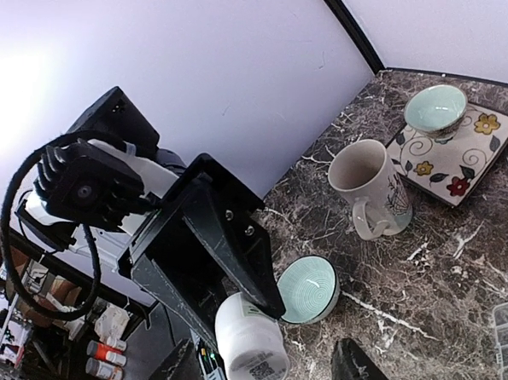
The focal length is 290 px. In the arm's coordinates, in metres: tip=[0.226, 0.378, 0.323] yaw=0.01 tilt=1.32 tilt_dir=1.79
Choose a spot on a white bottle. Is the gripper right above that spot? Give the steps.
White bottle: at (249, 336)
Spot straight below the gripper: (283, 359)
Error right in the image ≈ -0.012 m
Error up in the image ≈ 0.010 m
Image right, in the arm's axes = (cos(yaw), sin(yaw)) = (cos(0.01), sin(0.01)) = (1.000, 0.010)
Image up, in the arm's axes = (-sin(yaw), cos(yaw)) = (-0.010, 1.000)
Move = error right · image right + error up · image up = -0.012 · (1.000, 0.010) + 0.010 · (-0.010, 1.000) = (-0.012, 0.010) m
Target = tip + move = (0.226, 0.378) + (-0.012, 0.010) = (0.214, 0.388) m
Length of the move = √((-0.012)² + 0.010²) = 0.016 m
Lined up (within 0.02 m)? 0.016 < 0.02, so yes
